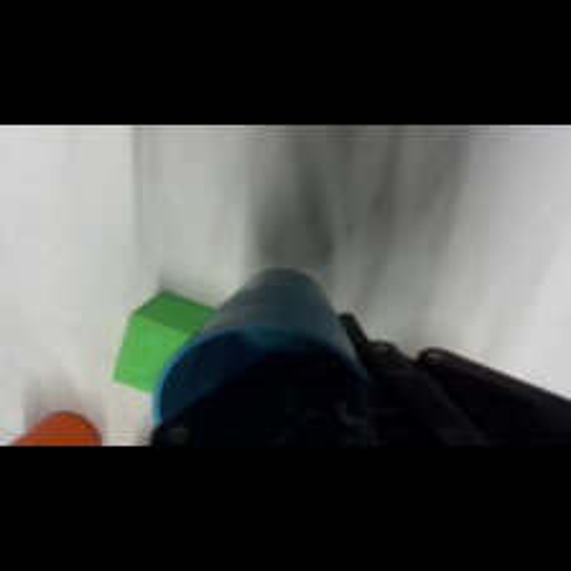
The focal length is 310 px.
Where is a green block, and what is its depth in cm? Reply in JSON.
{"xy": [156, 332], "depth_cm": 21.0}
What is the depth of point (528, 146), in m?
0.21
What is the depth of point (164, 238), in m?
0.24
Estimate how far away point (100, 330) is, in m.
0.27
